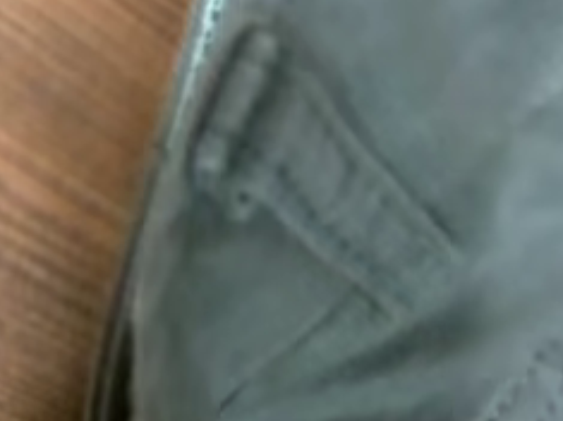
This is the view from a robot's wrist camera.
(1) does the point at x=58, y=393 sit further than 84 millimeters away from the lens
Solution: Yes.
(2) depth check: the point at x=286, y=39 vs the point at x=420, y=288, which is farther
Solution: The point at x=420, y=288.
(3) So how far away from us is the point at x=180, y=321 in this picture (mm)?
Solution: About 126 millimeters.
